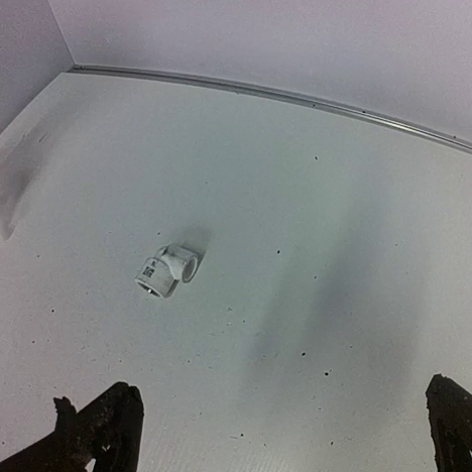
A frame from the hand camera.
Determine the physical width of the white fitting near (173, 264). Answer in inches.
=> 1.5 in
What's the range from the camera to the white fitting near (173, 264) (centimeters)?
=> 34.5 cm
